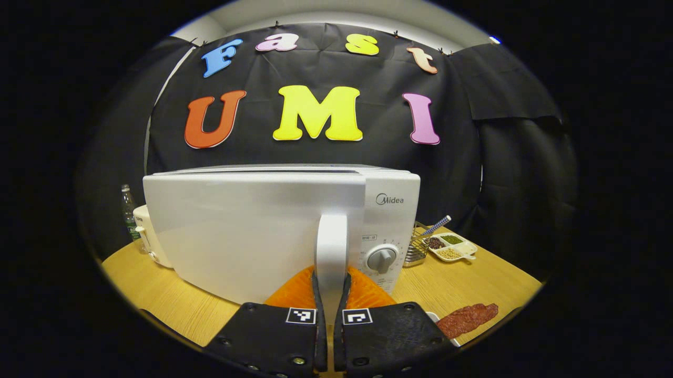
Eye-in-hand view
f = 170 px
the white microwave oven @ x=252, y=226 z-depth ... 128 millimeters.
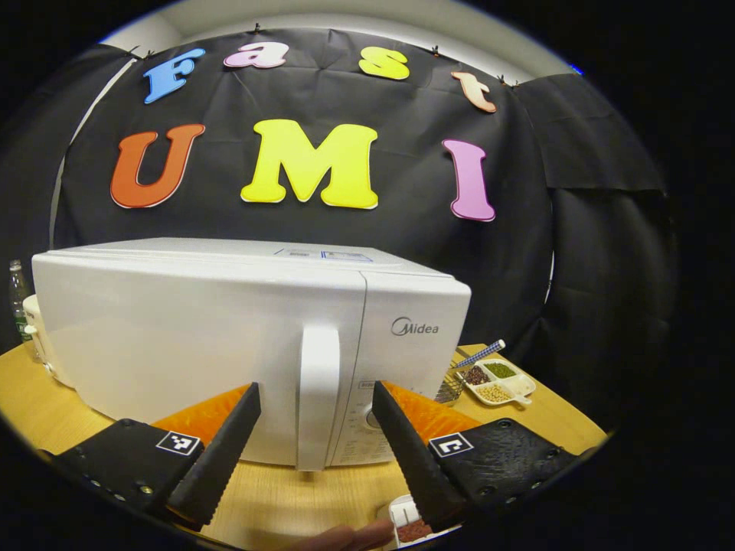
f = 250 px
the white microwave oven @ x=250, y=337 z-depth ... 123 millimeters.
